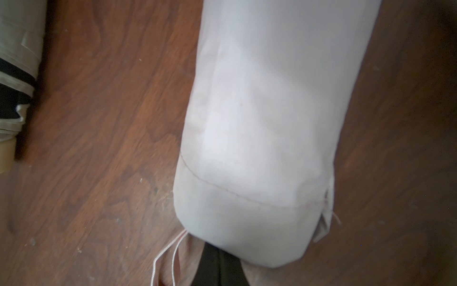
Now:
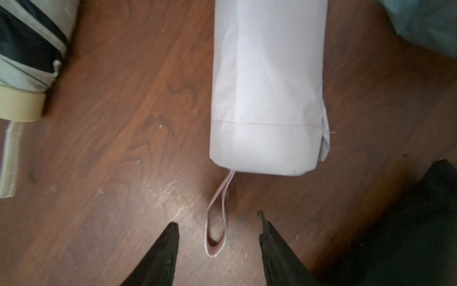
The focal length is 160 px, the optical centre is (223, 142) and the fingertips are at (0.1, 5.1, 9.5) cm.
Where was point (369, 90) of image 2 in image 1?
[434, 142]
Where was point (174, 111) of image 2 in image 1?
[156, 162]
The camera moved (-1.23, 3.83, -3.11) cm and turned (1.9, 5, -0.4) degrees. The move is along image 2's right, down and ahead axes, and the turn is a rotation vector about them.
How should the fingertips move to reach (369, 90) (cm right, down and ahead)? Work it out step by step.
Match in image 1: (434, 142)
Lens distortion: small
Corrected for the turn = (434, 142) rotated by (-1.9, -5, 0.4) degrees = (400, 148)
Shift in y = 148 - 90 = 58 px
Pixels from centre = 148 - 142 = 6 px
Depth = (focal length × move down - pixels from centre × move ahead) / shift = (160 × 3.83 - 6 × (-3.11)) / 58 = (612.8 - (-18.66)) / 58 = 631.46 / 58 = 10.9 cm
Right of the camera ≈ 10.0 cm
Down from the camera ≈ -3.2 cm
From the fingertips = (right, down, depth) - fingertips = (10.0, -3.2, 10.9) - (0.1, 5.1, 9.5) = (9.9, -8.3, 1.4) cm
Would closing now pinch that exact spot? no
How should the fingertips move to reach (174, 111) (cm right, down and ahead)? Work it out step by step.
Match in image 1: (156, 162)
Lens distortion: small
Corrected for the turn = (156, 162) rotated by (-1.9, -5, 0.4) degrees = (138, 168)
Shift in y = 168 - 111 = 57 px
Pixels from centre = 168 - 142 = 26 px
Depth = (focal length × move down - pixels from centre × move ahead) / shift = (160 × 3.83 - 26 × (-3.11)) / 57 = (612.8 - (-80.86)) / 57 = 693.66 / 57 = 12.2 cm
Right of the camera ≈ -3.8 cm
Down from the camera ≈ -2.2 cm
From the fingertips = (right, down, depth) - fingertips = (-3.8, -2.2, 12.2) - (0.1, 5.1, 9.5) = (-3.9, -7.3, 2.7) cm
Would closing now pinch that exact spot? no
